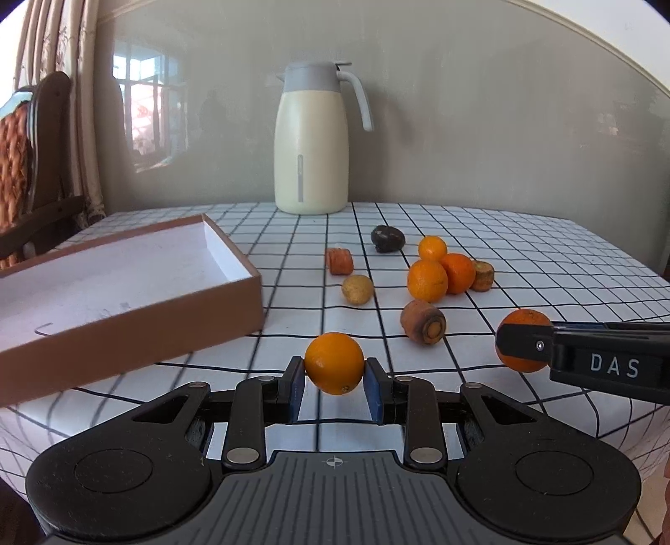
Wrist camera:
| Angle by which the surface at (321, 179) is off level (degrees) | 87° |
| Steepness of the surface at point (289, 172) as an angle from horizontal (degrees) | 87° |
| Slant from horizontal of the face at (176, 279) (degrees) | 2° |
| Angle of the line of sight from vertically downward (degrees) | 64° |
